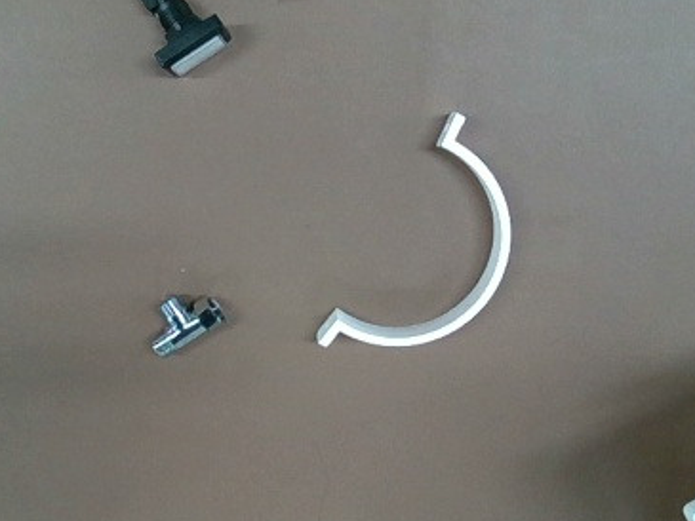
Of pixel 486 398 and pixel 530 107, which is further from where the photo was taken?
pixel 486 398

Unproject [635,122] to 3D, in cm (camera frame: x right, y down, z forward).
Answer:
(20.5, -9.9, 55.2)

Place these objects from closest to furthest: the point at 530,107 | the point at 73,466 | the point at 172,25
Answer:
the point at 172,25, the point at 530,107, the point at 73,466

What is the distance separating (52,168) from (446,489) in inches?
15.72

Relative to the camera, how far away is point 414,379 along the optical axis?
58.1 centimetres

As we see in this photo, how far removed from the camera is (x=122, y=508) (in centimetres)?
59.0

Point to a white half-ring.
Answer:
[490,280]

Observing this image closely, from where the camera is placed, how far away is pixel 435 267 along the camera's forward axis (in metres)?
0.565

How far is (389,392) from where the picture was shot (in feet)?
1.910

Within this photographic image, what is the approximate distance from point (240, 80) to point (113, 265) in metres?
0.168

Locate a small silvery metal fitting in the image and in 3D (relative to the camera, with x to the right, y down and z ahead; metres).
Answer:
(183,324), at (-0.124, 0.048, 0.547)

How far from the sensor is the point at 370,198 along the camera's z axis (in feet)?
1.812

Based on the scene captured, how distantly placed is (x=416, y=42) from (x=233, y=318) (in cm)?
24.3

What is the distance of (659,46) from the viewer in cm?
54.2

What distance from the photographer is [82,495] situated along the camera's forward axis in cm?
58.6

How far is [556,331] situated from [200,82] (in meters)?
0.327

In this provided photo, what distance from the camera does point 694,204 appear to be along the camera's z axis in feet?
1.854

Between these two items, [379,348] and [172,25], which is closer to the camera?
[172,25]

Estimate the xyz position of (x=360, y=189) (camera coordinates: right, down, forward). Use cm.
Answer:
(0.9, -5.2, 55.0)
